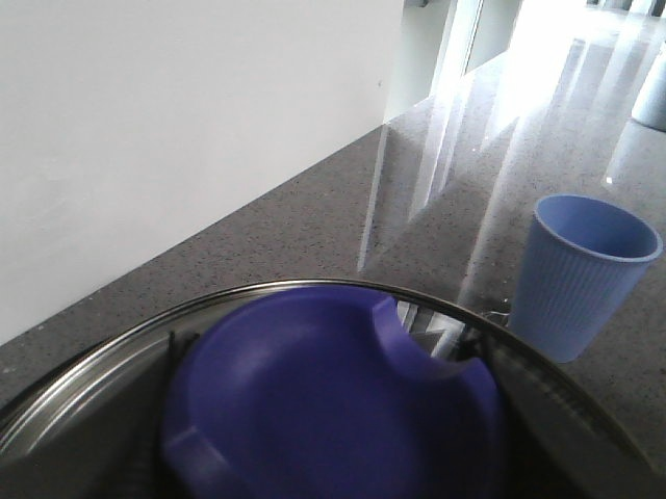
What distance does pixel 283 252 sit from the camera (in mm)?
465

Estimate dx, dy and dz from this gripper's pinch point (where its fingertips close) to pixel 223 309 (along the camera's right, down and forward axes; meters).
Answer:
(-0.040, -0.004, 0.070)

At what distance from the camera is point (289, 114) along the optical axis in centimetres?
52.7

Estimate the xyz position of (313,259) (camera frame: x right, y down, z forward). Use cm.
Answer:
(-1.8, 2.8, 46.4)

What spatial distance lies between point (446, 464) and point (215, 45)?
37.2 centimetres

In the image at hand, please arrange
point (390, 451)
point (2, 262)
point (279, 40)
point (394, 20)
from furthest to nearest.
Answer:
point (394, 20) → point (279, 40) → point (2, 262) → point (390, 451)

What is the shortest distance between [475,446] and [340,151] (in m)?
0.592

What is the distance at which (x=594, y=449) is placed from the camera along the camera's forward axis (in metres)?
0.074

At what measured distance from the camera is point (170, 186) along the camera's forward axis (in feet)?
1.337

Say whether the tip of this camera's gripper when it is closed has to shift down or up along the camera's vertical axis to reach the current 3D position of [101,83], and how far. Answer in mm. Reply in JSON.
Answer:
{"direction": "up", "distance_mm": 122}

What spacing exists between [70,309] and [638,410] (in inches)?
16.07

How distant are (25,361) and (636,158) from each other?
815mm

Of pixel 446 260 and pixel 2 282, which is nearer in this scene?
pixel 2 282

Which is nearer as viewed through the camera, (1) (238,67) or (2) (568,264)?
(2) (568,264)

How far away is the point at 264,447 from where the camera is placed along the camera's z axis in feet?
0.286

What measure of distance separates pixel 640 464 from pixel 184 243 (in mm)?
416

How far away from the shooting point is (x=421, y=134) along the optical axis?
0.751 m

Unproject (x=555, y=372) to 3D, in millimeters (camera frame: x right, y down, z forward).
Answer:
(70, 45, 163)

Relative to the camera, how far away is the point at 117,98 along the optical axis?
33.2cm

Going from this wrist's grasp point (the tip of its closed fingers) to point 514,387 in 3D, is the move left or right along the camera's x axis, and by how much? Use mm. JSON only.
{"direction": "right", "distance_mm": 32}

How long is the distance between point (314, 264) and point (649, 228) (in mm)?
256

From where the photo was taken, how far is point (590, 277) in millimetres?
321

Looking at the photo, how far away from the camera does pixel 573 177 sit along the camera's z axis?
0.695 m

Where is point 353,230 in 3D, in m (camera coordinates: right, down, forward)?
(0.019, 0.001, 0.513)

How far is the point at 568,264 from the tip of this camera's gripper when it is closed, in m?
0.256

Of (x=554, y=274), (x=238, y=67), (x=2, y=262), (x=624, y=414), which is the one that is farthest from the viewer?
(x=238, y=67)
